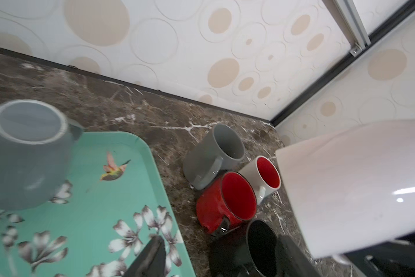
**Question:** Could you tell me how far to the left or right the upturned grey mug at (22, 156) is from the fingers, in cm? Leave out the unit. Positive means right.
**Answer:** -17.9

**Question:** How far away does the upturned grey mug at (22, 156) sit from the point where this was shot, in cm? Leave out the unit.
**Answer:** 17.8

